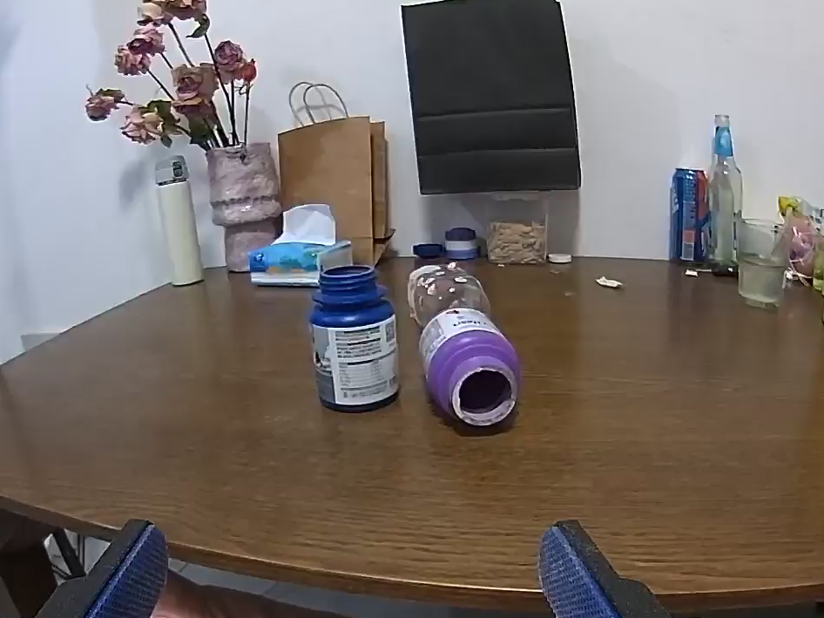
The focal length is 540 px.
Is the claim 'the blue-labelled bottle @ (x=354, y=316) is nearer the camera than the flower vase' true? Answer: yes
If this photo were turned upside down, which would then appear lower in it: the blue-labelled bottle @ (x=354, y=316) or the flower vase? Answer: the flower vase
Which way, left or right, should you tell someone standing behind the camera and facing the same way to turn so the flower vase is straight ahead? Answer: left
